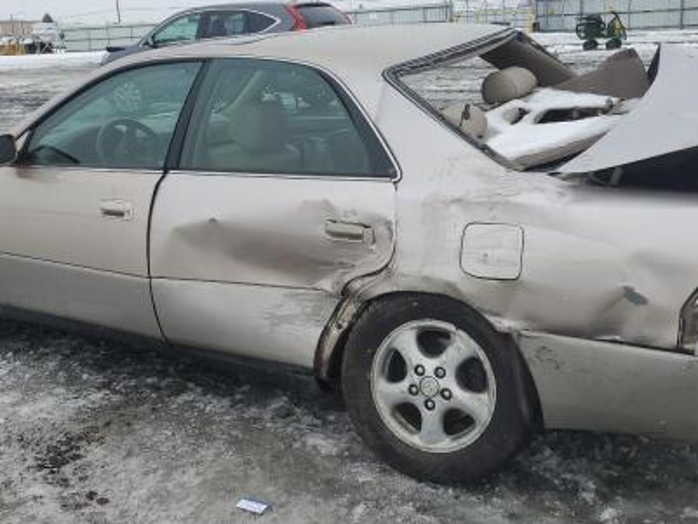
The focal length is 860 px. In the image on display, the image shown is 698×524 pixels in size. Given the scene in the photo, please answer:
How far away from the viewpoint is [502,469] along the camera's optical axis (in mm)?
3037

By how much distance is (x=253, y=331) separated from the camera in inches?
125

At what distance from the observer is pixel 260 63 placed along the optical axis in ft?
10.8

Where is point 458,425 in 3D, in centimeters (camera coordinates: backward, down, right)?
(-290, 55, 37)

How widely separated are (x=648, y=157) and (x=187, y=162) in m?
1.74

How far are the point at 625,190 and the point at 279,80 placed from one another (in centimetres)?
136

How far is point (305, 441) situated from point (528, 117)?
60.2 inches

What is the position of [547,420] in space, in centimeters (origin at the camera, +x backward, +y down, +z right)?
(-270, 50, 62)

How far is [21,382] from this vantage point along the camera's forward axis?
13.0 feet

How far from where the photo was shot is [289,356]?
3.10m

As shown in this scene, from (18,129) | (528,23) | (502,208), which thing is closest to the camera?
(502,208)

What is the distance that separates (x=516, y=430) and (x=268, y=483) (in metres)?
0.91

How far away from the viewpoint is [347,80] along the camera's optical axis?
3.04 metres

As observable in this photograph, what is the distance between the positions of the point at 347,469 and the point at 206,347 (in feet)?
2.38

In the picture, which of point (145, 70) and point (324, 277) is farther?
point (145, 70)

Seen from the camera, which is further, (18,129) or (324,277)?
(18,129)

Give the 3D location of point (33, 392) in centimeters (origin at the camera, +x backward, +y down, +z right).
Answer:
(-387, 58, -141)

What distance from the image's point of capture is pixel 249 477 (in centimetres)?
308

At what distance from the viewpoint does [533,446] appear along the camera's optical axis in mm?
3173

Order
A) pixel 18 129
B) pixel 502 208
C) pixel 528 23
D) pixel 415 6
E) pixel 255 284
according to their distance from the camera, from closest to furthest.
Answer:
pixel 502 208, pixel 255 284, pixel 18 129, pixel 528 23, pixel 415 6

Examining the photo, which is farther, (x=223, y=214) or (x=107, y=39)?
(x=107, y=39)

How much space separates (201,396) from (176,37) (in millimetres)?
12770

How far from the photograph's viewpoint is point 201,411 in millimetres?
3590
